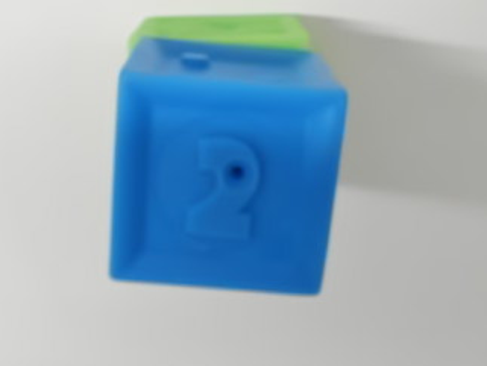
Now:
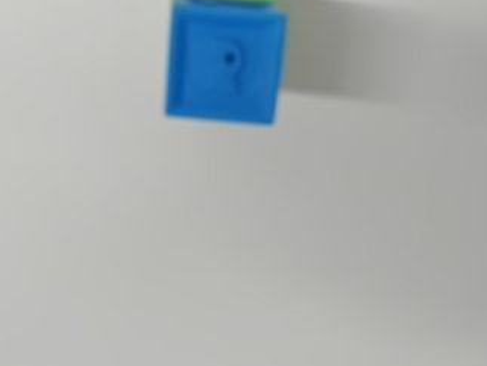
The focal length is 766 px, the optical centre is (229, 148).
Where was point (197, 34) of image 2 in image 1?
[173, 126]
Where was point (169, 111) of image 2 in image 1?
[115, 273]
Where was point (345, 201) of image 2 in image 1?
[413, 353]
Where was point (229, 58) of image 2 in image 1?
[236, 171]
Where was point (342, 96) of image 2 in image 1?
[411, 192]
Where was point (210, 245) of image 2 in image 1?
out of view
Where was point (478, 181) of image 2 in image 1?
out of view
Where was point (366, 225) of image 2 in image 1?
out of view
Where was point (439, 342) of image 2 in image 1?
out of view
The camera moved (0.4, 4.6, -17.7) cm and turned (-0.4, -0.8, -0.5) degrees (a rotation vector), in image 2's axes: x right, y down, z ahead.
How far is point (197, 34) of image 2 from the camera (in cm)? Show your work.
Match in image 1: (173, 126)
Lens distortion: small
Without the rotation = (173, 126) rotated by (0.4, 0.8, 0.5) degrees = (184, 120)
Shift in y = 120 - 34 = 86 px
Pixels from centre = 120 - 148 = -28 px
Depth = (focal length · move down - pixels from centre · move ahead) / shift = (766 · 4.6 - (-28) · (-17.7)) / 86 = (3523.6 - 495.6) / 86 = 3028 / 86 = 35.2 cm
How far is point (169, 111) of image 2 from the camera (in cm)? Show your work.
Match in image 1: (115, 273)
Lens distortion: small
Without the rotation = (115, 273) rotated by (0.4, 0.8, 0.5) degrees = (125, 266)
Shift in y = 266 - 111 = 155 px
Pixels from centre = 266 - 148 = 118 px
Depth = (focal length · move down - pixels from centre · move ahead) / shift = (766 · 4.6 - 118 · (-17.7)) / 155 = (3523.6 - (-2088.6)) / 155 = 5612.2 / 155 = 36.2 cm
